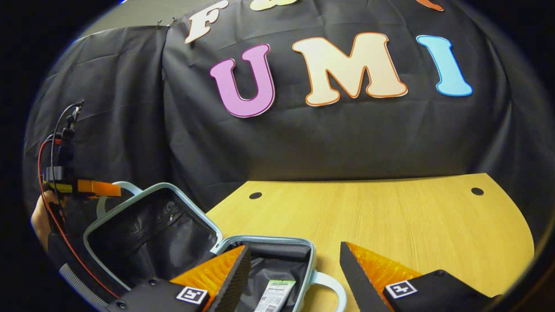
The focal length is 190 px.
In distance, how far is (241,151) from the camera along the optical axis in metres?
0.783

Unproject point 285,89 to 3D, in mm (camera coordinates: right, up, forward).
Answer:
(26, 275, 623)

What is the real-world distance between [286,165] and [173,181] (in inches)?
25.29

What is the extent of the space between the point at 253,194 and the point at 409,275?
694mm

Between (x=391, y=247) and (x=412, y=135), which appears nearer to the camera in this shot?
(x=391, y=247)

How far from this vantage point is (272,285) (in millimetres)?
262

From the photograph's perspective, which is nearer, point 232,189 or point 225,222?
point 225,222

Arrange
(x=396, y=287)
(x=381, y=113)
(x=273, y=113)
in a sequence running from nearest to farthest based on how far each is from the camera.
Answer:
(x=396, y=287) < (x=381, y=113) < (x=273, y=113)

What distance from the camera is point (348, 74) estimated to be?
53.2 cm

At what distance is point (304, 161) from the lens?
69.8cm

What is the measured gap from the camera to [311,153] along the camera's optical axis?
0.676m

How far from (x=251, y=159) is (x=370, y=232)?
56.9 centimetres

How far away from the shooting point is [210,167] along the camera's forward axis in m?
0.882

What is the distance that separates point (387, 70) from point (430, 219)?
561mm

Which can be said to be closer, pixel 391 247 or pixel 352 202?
pixel 391 247

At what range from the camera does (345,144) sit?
61.9cm

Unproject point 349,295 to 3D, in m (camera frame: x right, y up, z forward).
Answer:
(0.129, -0.293, 0.218)

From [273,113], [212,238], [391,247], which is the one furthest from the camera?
[273,113]

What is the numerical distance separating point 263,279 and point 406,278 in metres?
0.343

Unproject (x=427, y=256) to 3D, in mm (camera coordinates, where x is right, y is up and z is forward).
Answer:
(327, -244, 231)

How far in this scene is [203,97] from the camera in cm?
75.7

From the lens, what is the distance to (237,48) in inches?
24.94

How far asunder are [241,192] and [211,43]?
0.825 meters
